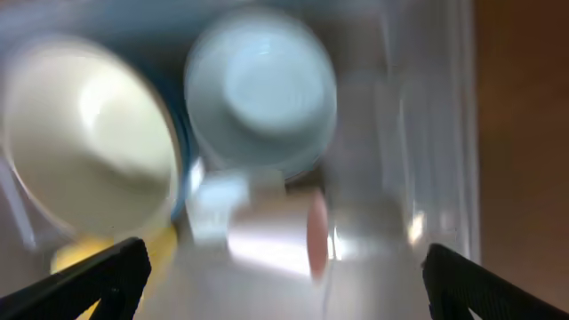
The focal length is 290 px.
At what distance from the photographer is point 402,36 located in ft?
0.824

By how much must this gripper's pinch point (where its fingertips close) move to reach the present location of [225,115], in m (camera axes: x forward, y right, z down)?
(0.169, -0.051, -0.075)

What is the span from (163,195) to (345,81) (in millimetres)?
207

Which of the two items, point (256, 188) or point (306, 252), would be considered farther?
point (256, 188)

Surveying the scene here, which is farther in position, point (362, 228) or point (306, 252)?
point (362, 228)

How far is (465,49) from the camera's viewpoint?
244 mm

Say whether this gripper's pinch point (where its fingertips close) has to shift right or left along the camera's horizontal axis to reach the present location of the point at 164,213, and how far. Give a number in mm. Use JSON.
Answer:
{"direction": "left", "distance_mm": 98}

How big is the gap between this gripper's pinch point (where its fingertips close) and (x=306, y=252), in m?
0.138

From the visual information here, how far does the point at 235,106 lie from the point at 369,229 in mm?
187

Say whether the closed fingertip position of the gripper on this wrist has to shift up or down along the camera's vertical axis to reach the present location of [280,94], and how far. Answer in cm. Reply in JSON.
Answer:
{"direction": "up", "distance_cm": 9.4}

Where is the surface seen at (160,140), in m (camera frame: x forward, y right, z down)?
(0.295, -0.124, -0.019)

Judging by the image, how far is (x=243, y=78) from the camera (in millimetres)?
261

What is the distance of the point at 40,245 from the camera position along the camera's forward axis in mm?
421

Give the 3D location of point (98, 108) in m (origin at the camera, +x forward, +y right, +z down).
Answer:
(0.291, -0.187, -0.051)

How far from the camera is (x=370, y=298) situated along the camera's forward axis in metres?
0.326

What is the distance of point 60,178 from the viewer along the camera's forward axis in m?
0.276

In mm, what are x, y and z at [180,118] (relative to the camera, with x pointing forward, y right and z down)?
(226, -79, -32)

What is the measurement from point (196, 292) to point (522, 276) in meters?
0.370

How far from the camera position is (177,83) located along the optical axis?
30.5cm

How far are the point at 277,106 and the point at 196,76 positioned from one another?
76 mm

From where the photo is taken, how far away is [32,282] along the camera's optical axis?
0.445 m

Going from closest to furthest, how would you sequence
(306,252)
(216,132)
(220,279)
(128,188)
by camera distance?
(306,252), (216,132), (128,188), (220,279)

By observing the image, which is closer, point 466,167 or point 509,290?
point 509,290

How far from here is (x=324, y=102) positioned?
0.847 feet

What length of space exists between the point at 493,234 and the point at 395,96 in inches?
6.57

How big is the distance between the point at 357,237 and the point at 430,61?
7.32 inches

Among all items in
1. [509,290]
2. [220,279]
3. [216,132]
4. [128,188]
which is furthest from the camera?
[220,279]
